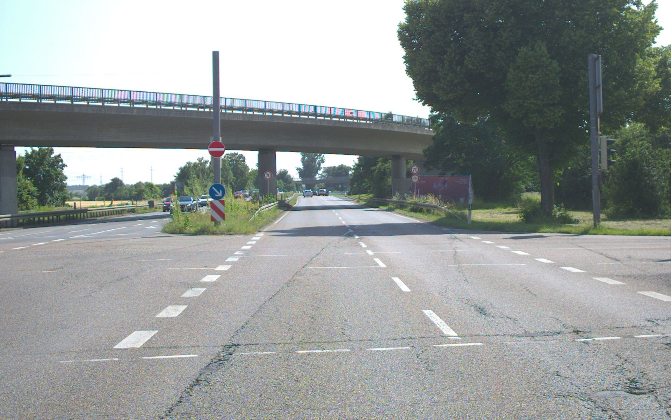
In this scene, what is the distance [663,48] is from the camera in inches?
2081

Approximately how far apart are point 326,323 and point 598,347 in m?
3.34

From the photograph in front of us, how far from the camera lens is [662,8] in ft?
165

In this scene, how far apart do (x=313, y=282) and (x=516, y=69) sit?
1296 inches

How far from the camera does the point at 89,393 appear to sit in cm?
909

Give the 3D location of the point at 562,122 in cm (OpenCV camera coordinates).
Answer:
(965, -346, 5033)

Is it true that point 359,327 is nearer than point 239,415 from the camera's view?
No

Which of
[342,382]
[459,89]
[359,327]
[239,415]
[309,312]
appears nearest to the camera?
[239,415]

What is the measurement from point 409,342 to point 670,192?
175 ft

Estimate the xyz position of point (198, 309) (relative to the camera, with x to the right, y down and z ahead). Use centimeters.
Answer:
(-174, 133, 1545)

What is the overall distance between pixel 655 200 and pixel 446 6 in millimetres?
18614

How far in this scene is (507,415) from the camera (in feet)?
26.9

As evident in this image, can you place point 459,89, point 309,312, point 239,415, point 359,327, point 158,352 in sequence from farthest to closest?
1. point 459,89
2. point 309,312
3. point 359,327
4. point 158,352
5. point 239,415

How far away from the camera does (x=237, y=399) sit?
28.9 ft

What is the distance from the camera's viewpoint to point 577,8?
5159 centimetres

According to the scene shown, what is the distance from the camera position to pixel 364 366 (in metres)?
10.5

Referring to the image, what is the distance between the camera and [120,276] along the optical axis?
21533mm

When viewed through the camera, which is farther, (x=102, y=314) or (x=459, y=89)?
(x=459, y=89)

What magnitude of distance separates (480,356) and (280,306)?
17.5ft

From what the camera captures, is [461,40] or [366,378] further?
[461,40]

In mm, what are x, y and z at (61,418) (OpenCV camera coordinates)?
(-1836, 1424, 8095)

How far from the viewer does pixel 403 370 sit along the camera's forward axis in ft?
33.8

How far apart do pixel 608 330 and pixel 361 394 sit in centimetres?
480
